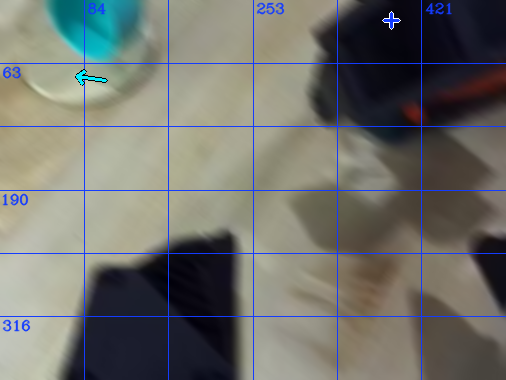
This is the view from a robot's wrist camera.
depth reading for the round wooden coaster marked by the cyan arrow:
38.1cm
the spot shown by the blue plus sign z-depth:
18.9cm
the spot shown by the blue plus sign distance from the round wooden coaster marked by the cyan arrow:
26.3cm
